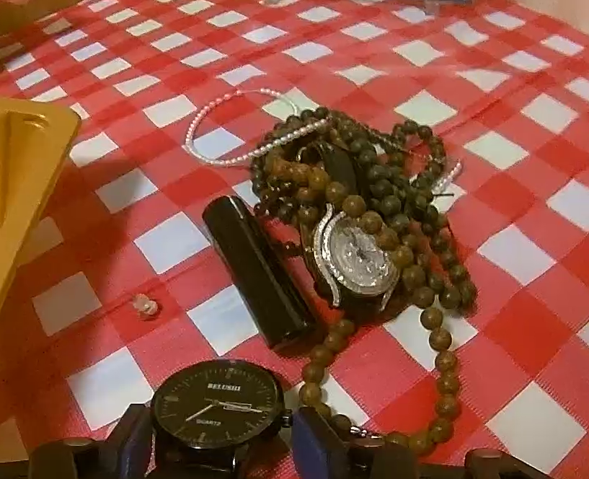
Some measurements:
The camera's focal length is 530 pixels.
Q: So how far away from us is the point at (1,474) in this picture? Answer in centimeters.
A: 7.3 cm
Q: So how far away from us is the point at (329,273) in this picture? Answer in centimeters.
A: 18.1 cm
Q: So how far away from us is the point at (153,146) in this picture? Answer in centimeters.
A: 30.1 cm
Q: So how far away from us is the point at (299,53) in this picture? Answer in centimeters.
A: 36.7 cm
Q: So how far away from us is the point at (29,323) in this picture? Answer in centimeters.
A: 21.4 cm
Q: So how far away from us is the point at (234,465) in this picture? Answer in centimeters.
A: 14.7 cm
